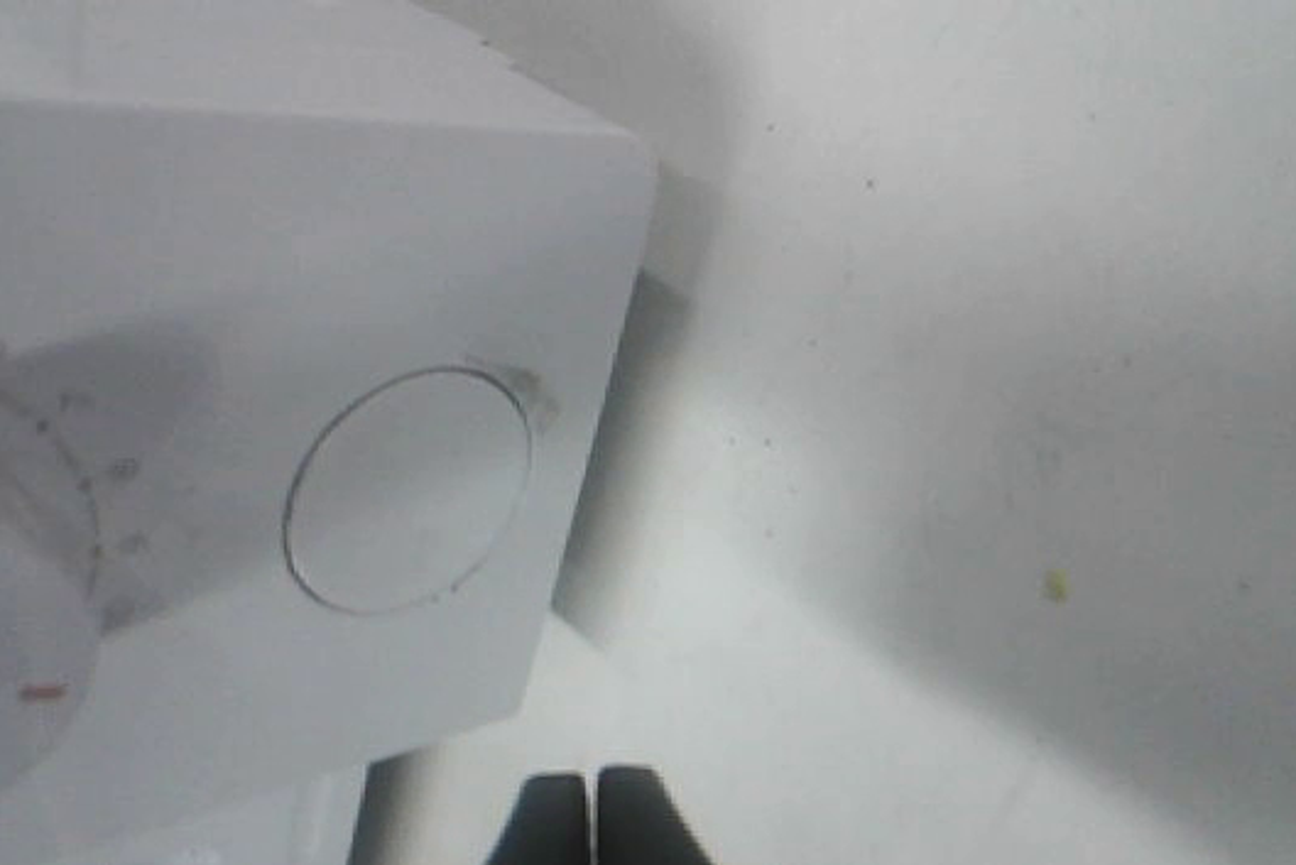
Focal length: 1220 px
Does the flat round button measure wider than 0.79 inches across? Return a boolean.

True

